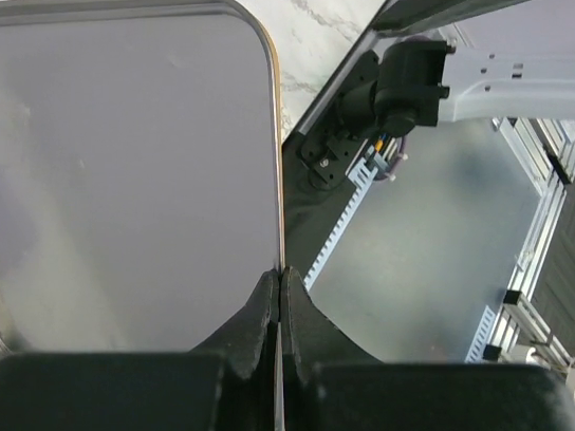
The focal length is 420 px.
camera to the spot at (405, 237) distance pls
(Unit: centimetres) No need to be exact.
The depth is 61 cm.

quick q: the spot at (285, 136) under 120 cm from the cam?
Yes

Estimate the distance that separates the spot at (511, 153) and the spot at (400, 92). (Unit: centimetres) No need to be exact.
~48 cm

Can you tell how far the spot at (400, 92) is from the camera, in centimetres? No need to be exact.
It's 42 cm away.

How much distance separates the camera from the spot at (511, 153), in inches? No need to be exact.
31 in from the camera.

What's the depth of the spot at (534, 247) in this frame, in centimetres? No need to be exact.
Roughly 82 cm.

